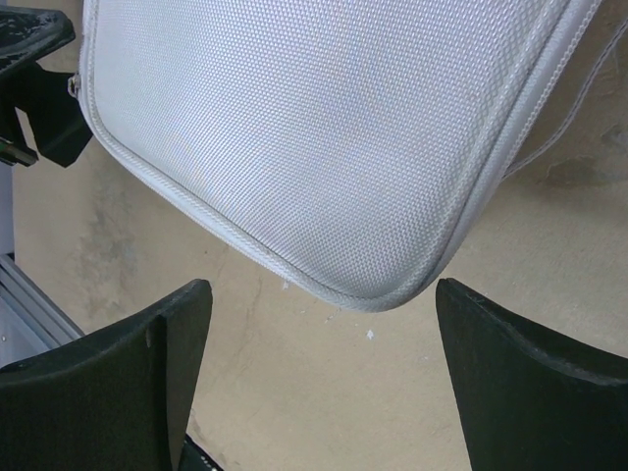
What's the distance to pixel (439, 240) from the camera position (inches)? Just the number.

5.3

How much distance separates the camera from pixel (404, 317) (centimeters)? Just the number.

26.0

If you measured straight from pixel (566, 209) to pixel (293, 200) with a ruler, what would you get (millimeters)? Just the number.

132

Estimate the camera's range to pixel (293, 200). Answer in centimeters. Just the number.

16.3

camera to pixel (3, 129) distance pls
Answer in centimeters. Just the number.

26.8

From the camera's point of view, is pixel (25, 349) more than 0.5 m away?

Yes

